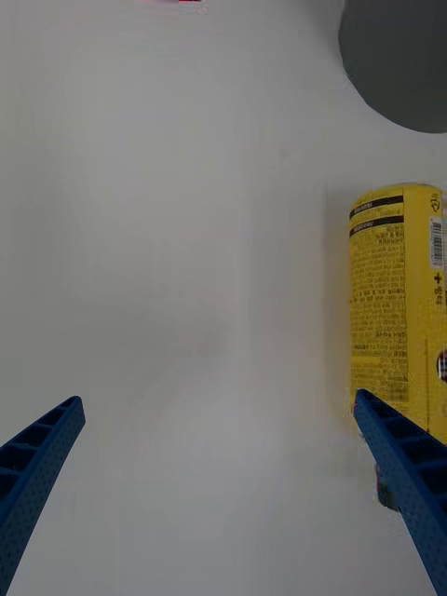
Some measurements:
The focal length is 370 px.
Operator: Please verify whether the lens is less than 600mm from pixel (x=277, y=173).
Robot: yep
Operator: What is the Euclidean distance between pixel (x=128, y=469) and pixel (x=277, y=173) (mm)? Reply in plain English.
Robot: Pixel (x=277, y=173) lies at a distance from pixel (x=128, y=469) of about 242mm.
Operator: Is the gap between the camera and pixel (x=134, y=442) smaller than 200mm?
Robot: nope
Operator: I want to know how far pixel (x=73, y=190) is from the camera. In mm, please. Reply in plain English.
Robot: The estimated depth of pixel (x=73, y=190) from the camera is 265mm.
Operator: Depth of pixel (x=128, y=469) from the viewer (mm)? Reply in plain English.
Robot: In camera coordinates, pixel (x=128, y=469) has a depth of 243mm.
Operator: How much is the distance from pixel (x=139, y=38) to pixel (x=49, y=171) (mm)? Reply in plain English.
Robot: distance from pixel (x=139, y=38) to pixel (x=49, y=171) is roughly 132mm
